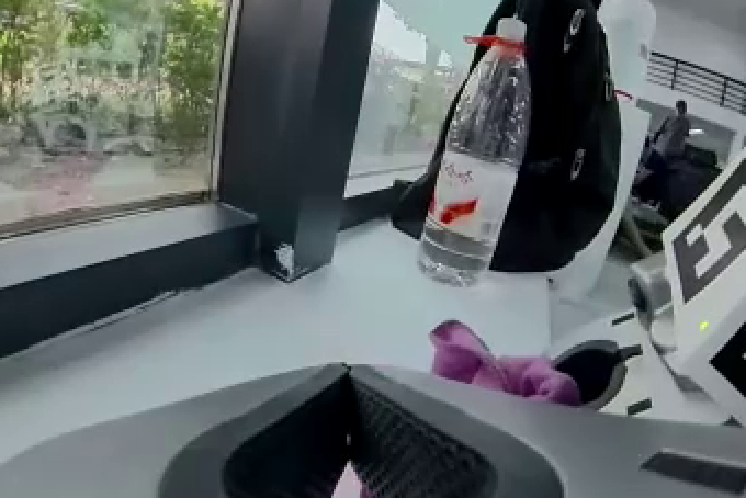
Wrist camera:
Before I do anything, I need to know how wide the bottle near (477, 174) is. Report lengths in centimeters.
8.8 centimeters

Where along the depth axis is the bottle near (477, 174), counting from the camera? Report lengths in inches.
13.5 inches

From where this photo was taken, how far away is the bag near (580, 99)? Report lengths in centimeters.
36.0 centimeters

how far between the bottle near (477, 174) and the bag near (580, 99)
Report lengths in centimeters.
18.9 centimeters

